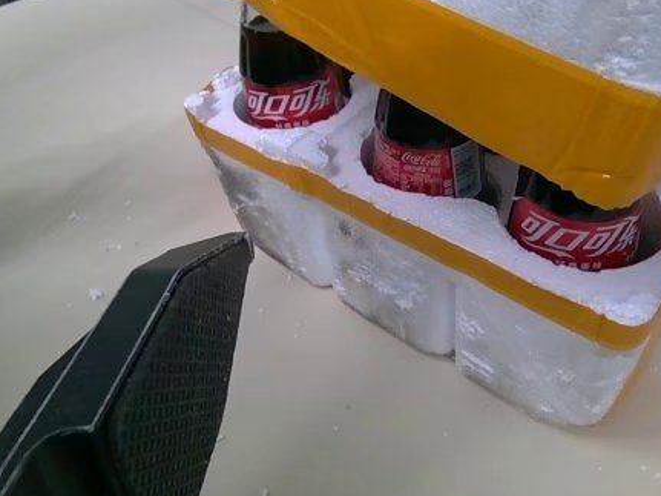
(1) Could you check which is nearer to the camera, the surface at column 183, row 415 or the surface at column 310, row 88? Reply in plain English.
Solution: The nearer to the camera, of the surface at column 183, row 415 and the surface at column 310, row 88, is the surface at column 183, row 415.
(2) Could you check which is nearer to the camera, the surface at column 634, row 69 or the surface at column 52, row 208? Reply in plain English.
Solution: The nearer to the camera, of the surface at column 634, row 69 and the surface at column 52, row 208, is the surface at column 634, row 69.
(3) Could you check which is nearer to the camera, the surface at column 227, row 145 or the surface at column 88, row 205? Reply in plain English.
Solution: The nearer to the camera, of the surface at column 227, row 145 and the surface at column 88, row 205, is the surface at column 227, row 145.
